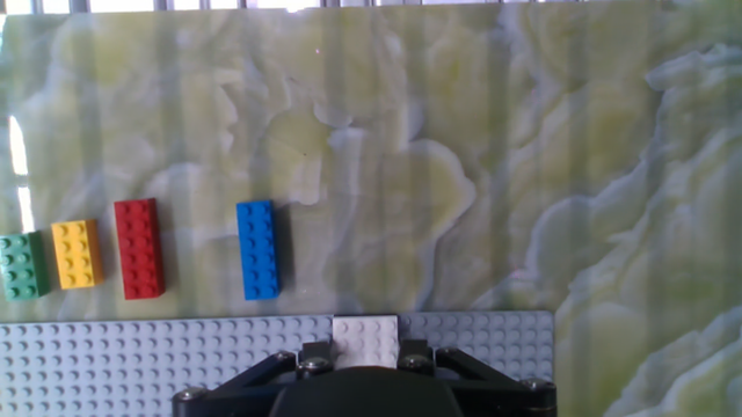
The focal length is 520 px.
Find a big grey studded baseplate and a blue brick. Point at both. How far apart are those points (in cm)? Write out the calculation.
Big grey studded baseplate: at (506, 337), depth ≈ 26.9 cm
Blue brick: at (253, 212), depth ≈ 25.3 cm
Offset in the image plane ≈ 14.1 cm
Depth offset = 26.9 - 25.3 = 1.6 cm
Total distance = √(offset in the image plane² + depth offset²) = √(14.1² + 1.6²) = 14.2 cm
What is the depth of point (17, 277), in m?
0.252
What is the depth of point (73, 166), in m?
0.258
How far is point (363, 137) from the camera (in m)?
0.261
